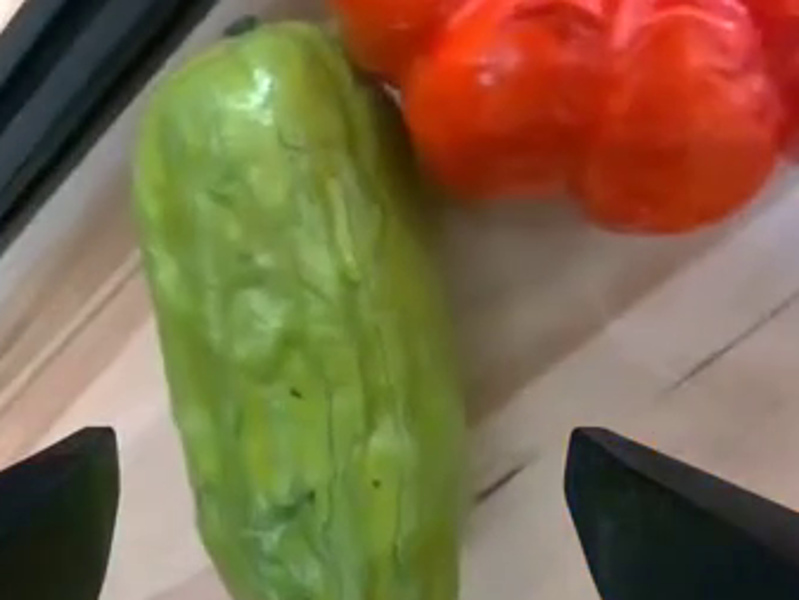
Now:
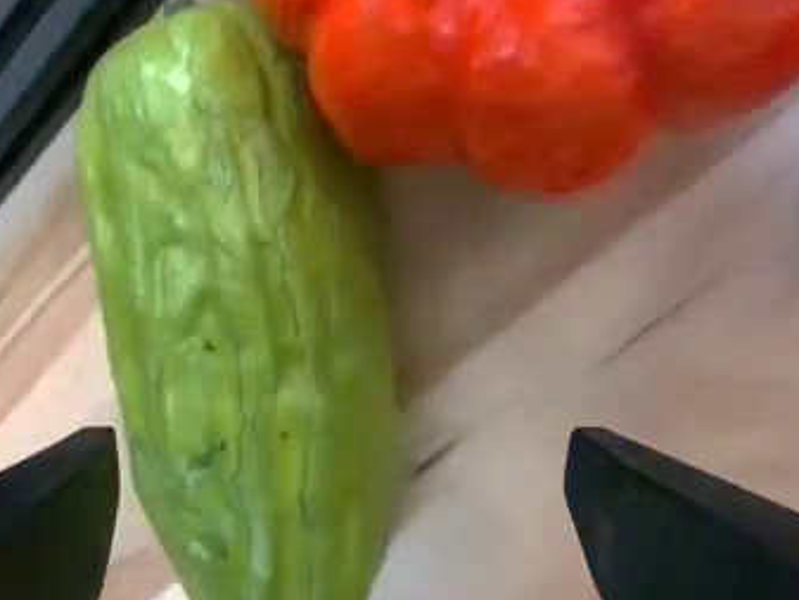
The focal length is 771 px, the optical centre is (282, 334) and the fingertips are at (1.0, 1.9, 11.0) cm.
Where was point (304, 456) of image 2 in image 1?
[397, 506]
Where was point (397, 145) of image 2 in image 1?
[509, 184]
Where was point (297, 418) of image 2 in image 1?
[389, 466]
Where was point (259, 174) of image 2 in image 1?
[347, 211]
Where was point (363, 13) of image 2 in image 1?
[491, 48]
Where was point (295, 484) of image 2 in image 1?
[387, 534]
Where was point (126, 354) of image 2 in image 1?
[194, 397]
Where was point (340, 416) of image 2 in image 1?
[431, 460]
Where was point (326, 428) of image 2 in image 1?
[417, 474]
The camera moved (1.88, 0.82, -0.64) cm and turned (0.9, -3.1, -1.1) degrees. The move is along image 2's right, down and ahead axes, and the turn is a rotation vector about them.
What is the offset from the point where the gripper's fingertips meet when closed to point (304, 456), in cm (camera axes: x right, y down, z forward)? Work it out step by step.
Same point in image 1: (397, 506)
Lens distortion: small
With the camera's turn undone = (397, 506) rotated by (-0.9, 3.1, 1.1) degrees = (437, 523)
Disparity in x = 437 − 304 = 133 px
Pixels from centre = 437 − 282 = 155 px
Depth = (focal length × move right − pixels from centre × move ahead) / disparity = (771 × 1.88 − 155 × (-0.64)) / 133 = (1449.48 − (-99.2)) / 133 = 1548.68 / 133 = 11.6 cm
Right of the camera = (x − centre x) × depth / focal length = (304 − 282) × 11.6 / 771 = 0.3 cm
Down from the camera = (y − centre y) × depth / focal length = (456 − 334) × 11.6 / 771 = 1.8 cm
From the fingertips = (right, down, depth) − fingertips = (0.3, 1.8, 11.6) − (1.0, 1.9, 11.0) = (-0.7, -0.1, 0.6) cm
Would closing now pinch that exact spot? maybe
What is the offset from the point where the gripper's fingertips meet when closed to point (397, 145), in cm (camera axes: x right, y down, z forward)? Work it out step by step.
Same point in image 1: (509, 184)
Lens distortion: small
With the camera's turn undone = (509, 184) rotated by (-0.9, 3.1, 1.1) degrees = (557, 199)
Disparity in x = 557 − 397 = 160 px
Pixels from centre = 557 − 282 = 275 px
Depth = (focal length × move right − pixels from centre × move ahead) / disparity = (771 × 1.88 − 275 × (-0.64)) / 160 = (1449.48 − (-176)) / 160 = 1625.48 / 160 = 10.2 cm
Right of the camera = (x − centre x) × depth / focal length = (397 − 282) × 10.2 / 771 = 1.5 cm
Down from the camera = (y − centre y) × depth / focal length = (145 − 334) × 10.2 / 771 = -2.5 cm
From the fingertips = (right, down, depth) − fingertips = (1.5, -2.5, 10.2) − (1.0, 1.9, 11.0) = (0.5, -4.4, -0.8) cm
Would closing now pinch that exact spot? no
